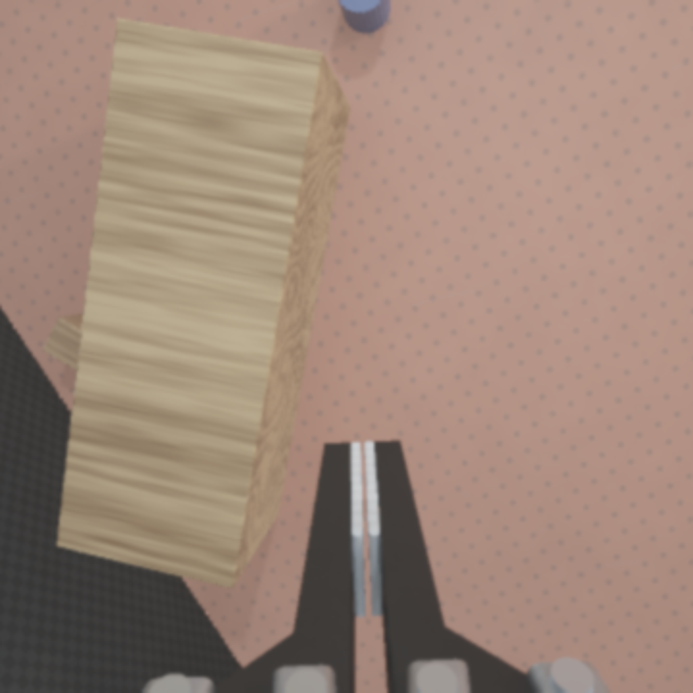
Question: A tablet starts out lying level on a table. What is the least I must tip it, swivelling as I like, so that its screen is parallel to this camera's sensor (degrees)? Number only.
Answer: 11

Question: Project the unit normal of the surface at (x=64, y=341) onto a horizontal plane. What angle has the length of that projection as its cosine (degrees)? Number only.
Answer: 90

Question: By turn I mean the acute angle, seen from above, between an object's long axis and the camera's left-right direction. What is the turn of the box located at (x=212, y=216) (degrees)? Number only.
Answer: 79

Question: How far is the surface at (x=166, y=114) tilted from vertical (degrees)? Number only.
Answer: 90

